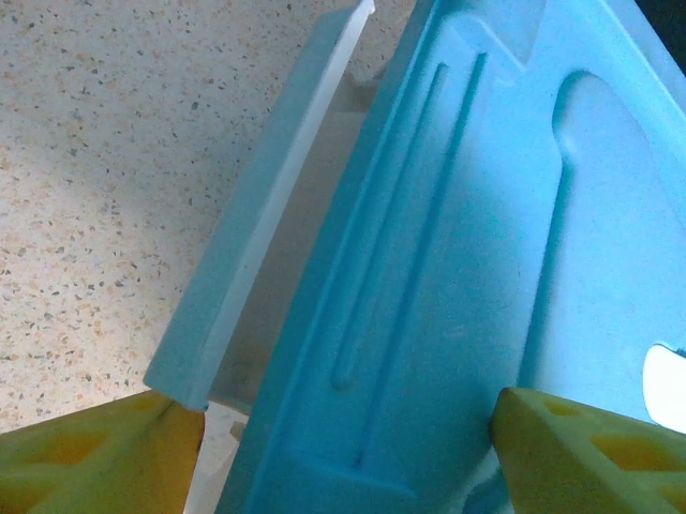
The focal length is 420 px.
Checking: how far is pixel <56, 391> from my camera right now? Tell me briefly. Somewhere near 19.2 centimetres.
What depth would a depth sensor at the camera report for pixel <36, 393>? Tell me briefly. Maybe 18.8 centimetres.
closer one? pixel <23, 459> / pixel <250, 64>
Tell me briefly. Pixel <23, 459>, by the look of it.
